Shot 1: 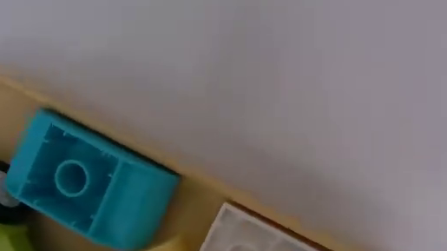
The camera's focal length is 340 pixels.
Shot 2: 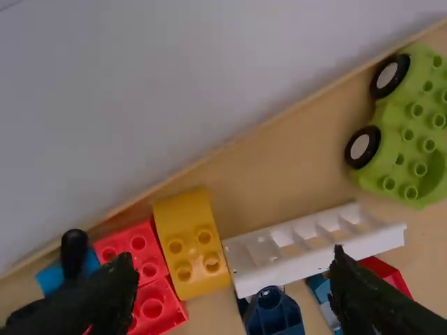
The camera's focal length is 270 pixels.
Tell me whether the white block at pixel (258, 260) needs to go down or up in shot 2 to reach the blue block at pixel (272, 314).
down
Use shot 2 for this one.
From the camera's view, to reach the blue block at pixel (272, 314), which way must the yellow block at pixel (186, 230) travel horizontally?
right
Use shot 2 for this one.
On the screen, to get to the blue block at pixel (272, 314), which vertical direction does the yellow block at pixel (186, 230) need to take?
down
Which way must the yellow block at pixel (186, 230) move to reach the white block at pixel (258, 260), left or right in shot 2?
right
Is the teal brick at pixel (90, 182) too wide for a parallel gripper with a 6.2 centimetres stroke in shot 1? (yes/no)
no
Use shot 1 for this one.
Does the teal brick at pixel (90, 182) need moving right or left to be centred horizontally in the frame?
right
